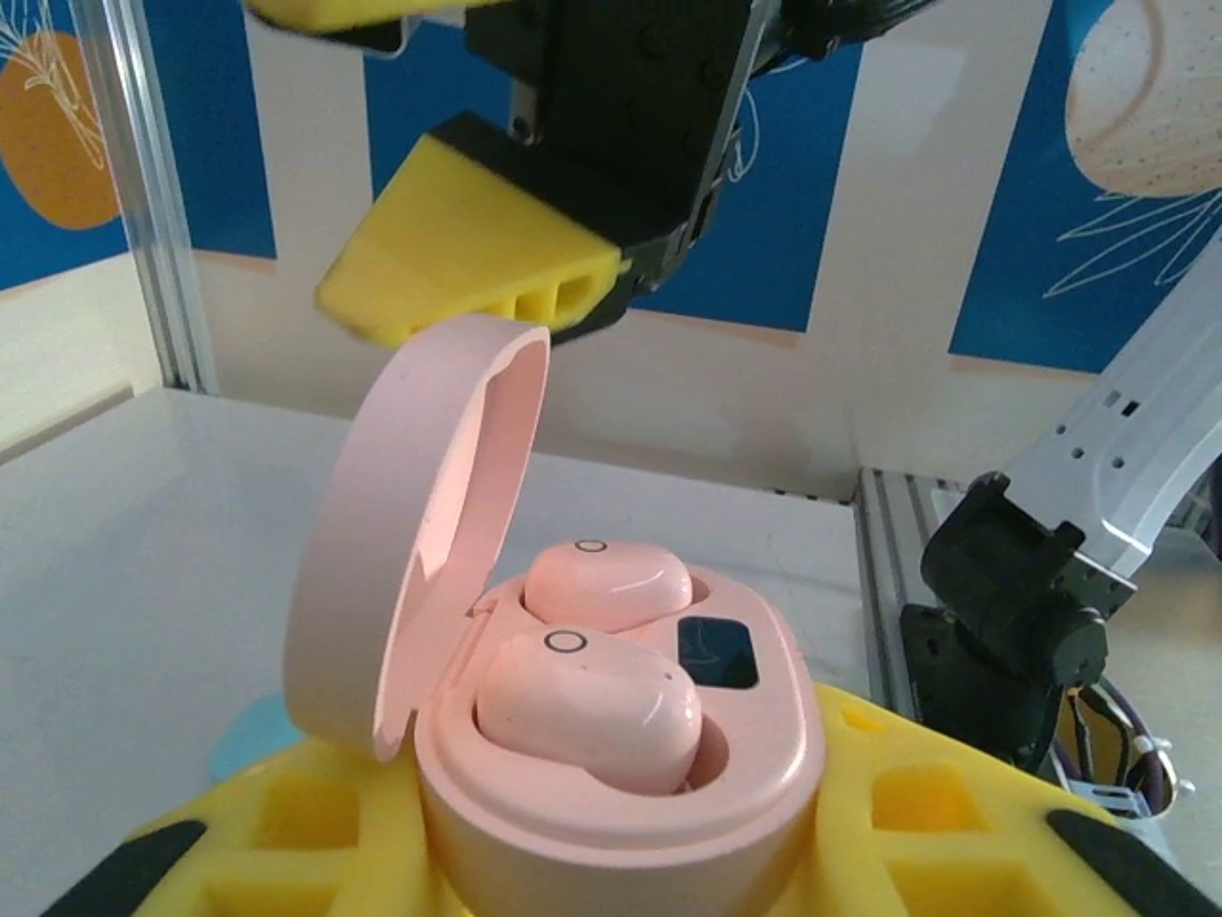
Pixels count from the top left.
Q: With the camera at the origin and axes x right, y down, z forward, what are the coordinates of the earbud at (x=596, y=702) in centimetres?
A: [-0.1, 2.1, 6.4]
